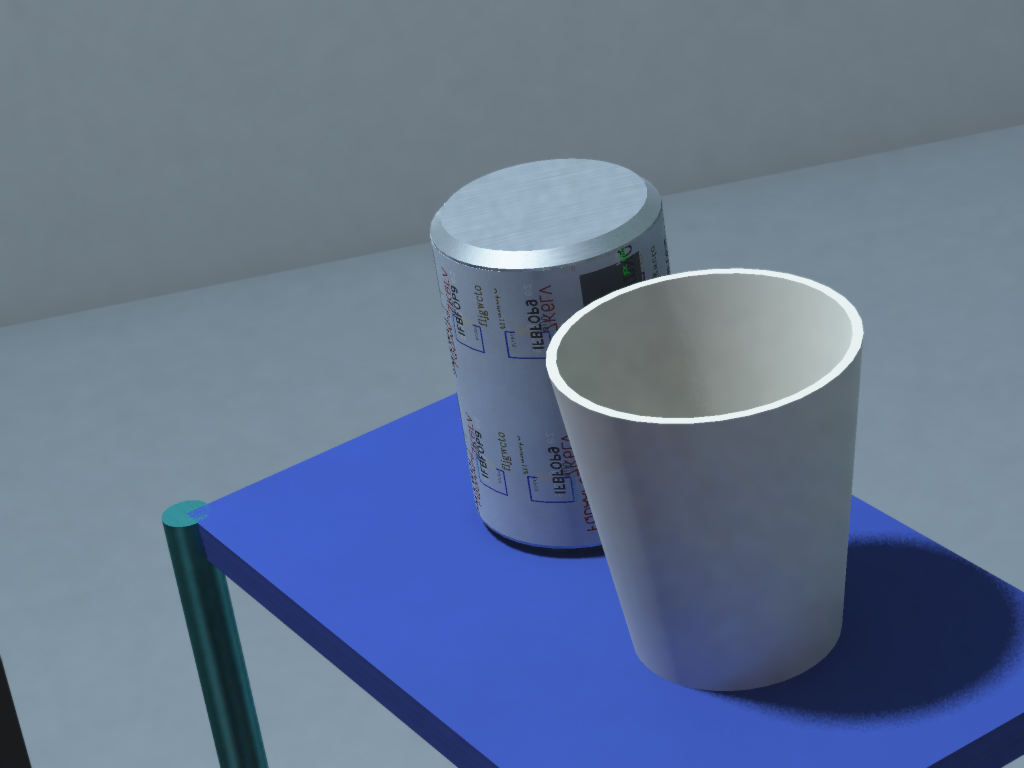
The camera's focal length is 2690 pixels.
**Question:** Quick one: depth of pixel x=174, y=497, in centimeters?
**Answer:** 398 centimetres from the camera.

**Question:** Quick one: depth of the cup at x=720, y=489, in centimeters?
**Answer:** 75 centimetres from the camera.

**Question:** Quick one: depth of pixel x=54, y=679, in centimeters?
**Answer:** 360 centimetres from the camera.

